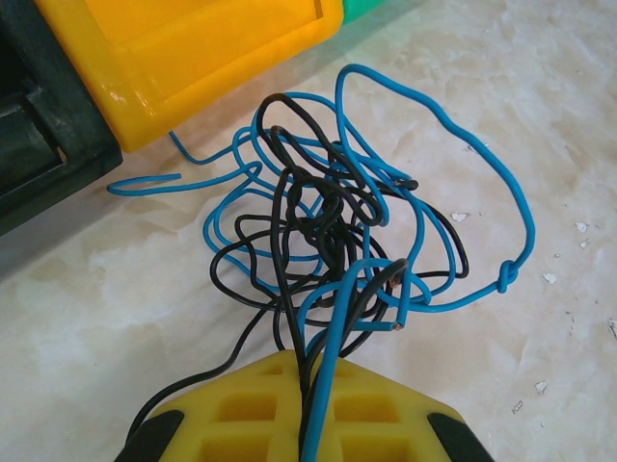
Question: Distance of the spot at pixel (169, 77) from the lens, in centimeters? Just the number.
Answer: 12.0

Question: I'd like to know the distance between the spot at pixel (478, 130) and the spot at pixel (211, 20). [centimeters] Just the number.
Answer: 16.0

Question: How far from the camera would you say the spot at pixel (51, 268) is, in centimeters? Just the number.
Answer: 12.2

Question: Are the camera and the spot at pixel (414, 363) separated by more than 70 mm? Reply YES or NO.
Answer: YES.

